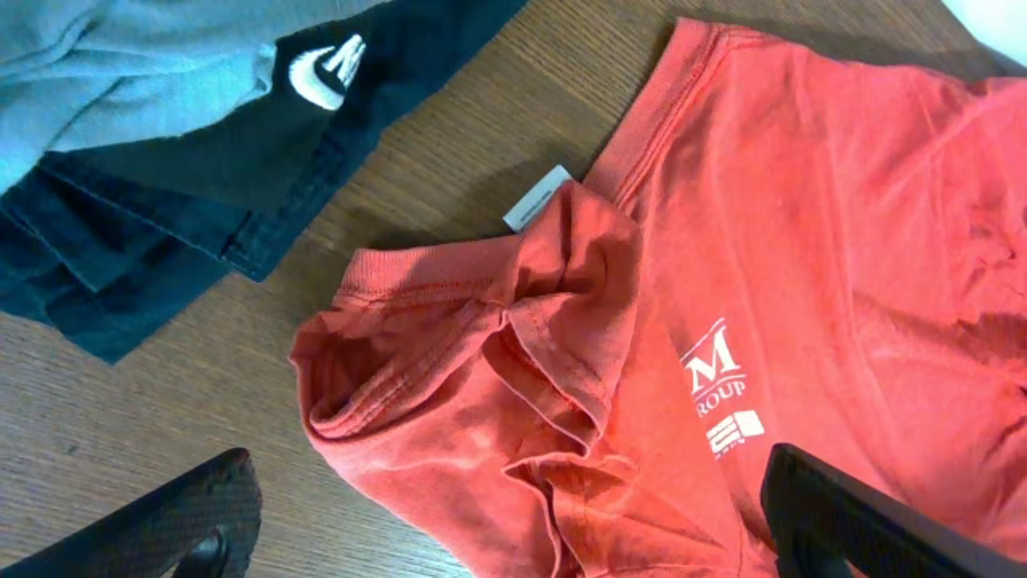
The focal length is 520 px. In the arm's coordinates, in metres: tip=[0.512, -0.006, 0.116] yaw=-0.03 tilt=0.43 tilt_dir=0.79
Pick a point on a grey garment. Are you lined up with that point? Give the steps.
Grey garment: pixel (125, 71)
Going straight down, the gripper lands at: (429, 344)
Gap right in the image ≈ -0.072 m
Gap up in the image ≈ 0.078 m
Image right, in the arm's axes = (cos(yaw), sin(yaw)) = (cos(-0.03), sin(-0.03)) = (1.000, -0.030)
Image up, in the arm's axes = (-sin(yaw), cos(yaw)) = (0.030, 1.000)
Move = gap right × image right + gap up × image up = -0.072 × (1.000, -0.030) + 0.078 × (0.030, 1.000) = (-0.070, 0.080) m
Goal = tip + move = (0.512, -0.006) + (-0.070, 0.080) = (0.442, 0.074) m
Distance to move = √((-0.070)² + 0.080²) = 0.106 m
Lined up (within 0.02 m)? 0.106 ≥ 0.02, so no
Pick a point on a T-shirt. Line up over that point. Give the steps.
T-shirt: pixel (750, 296)
Going straight down, the gripper lands at: (429, 344)
Gap right in the image ≈ 0.159 m
Gap up in the image ≈ 0.009 m
Image right, in the arm's axes = (cos(yaw), sin(yaw)) = (cos(-0.03), sin(-0.03)) = (1.000, -0.030)
Image up, in the arm's axes = (-sin(yaw), cos(yaw)) = (0.030, 1.000)
Move = gap right × image right + gap up × image up = 0.159 × (1.000, -0.030) + 0.009 × (0.030, 1.000) = (0.159, 0.004) m
Goal = tip + move = (0.512, -0.006) + (0.159, 0.004) = (0.671, -0.002) m
Distance to move = √(0.159² + 0.004²) = 0.159 m
Lined up before moving (within 0.02 m)? 0.159 ≥ 0.02, so no
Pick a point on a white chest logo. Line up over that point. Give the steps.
White chest logo: pixel (315, 90)
Going straight down, the gripper lands at: (429, 344)
Gap right in the image ≈ -0.034 m
Gap up in the image ≈ 0.081 m
Image right, in the arm's axes = (cos(yaw), sin(yaw)) = (cos(-0.03), sin(-0.03)) = (1.000, -0.030)
Image up, in the arm's axes = (-sin(yaw), cos(yaw)) = (0.030, 1.000)
Move = gap right × image right + gap up × image up = -0.034 × (1.000, -0.030) + 0.081 × (0.030, 1.000) = (-0.032, 0.082) m
Goal = tip + move = (0.512, -0.006) + (-0.032, 0.082) = (0.480, 0.076) m
Distance to move = √((-0.032)² + 0.082²) = 0.088 m
Lined up before moving (within 0.02 m)? 0.088 ≥ 0.02, so no
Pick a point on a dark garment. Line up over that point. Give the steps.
Dark garment: pixel (119, 248)
Going straight down, the gripper lands at: (429, 344)
Gap right in the image ≈ -0.093 m
Gap up in the image ≈ 0.036 m
Image right, in the arm's axes = (cos(yaw), sin(yaw)) = (cos(-0.03), sin(-0.03)) = (1.000, -0.030)
Image up, in the arm's axes = (-sin(yaw), cos(yaw)) = (0.030, 1.000)
Move = gap right × image right + gap up × image up = -0.093 × (1.000, -0.030) + 0.036 × (0.030, 1.000) = (-0.092, 0.039) m
Goal = tip + move = (0.512, -0.006) + (-0.092, 0.039) = (0.420, 0.033) m
Distance to move = √((-0.092)² + 0.039²) = 0.100 m
Lined up before moving (within 0.02 m)? 0.100 ≥ 0.02, so no
